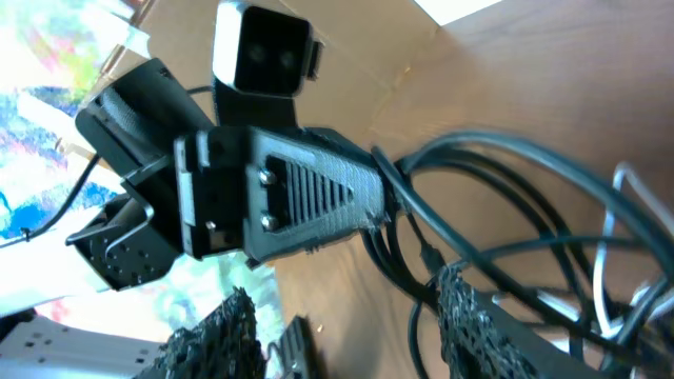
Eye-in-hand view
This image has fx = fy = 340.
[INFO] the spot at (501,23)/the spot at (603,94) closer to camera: The spot at (603,94)
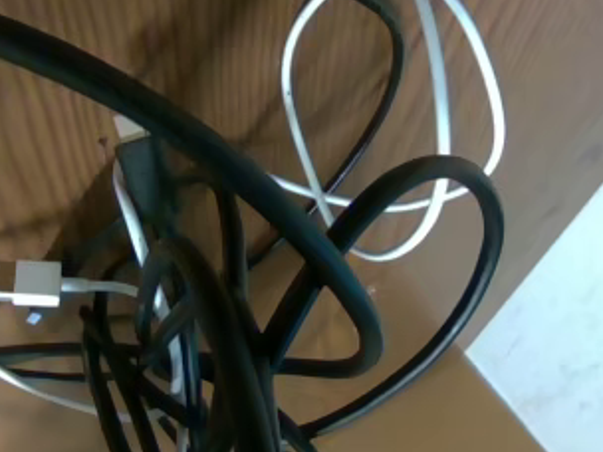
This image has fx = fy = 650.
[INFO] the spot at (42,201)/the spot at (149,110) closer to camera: The spot at (149,110)
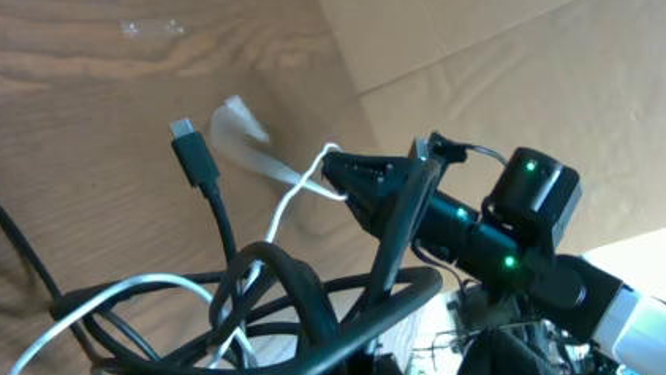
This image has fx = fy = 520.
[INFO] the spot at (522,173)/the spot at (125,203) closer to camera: The spot at (125,203)
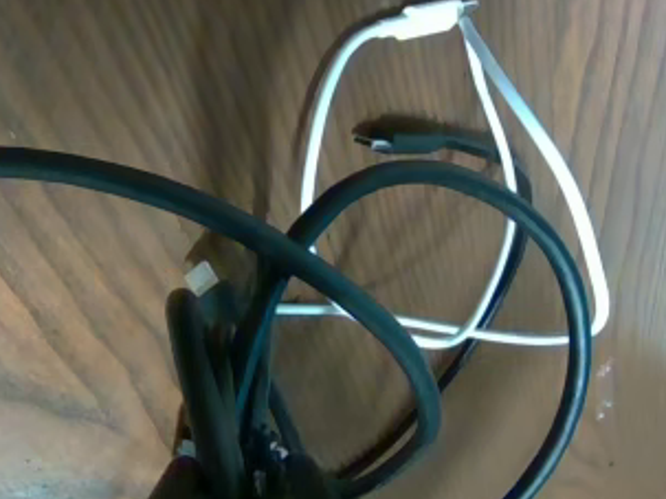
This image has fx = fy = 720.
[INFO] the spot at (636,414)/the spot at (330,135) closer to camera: The spot at (330,135)
